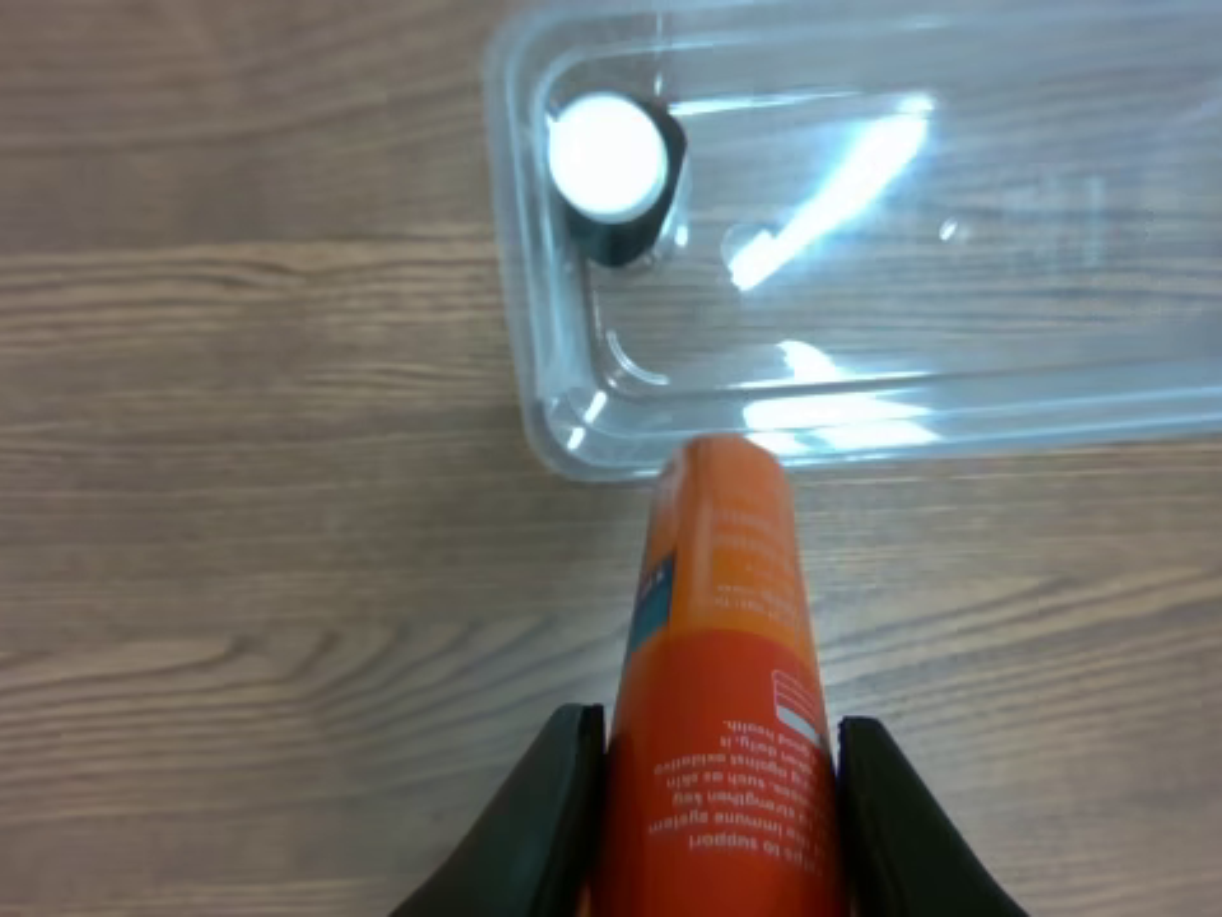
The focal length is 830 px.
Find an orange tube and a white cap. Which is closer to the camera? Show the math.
Orange tube: at (721, 818), depth ≈ 7.4 cm
White cap: at (607, 149), depth ≈ 20.9 cm
Compare the depths: 7.4 < 20.9
Closer to the camera: orange tube
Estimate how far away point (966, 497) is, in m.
0.356
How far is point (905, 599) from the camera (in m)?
0.364
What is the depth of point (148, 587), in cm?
34.4
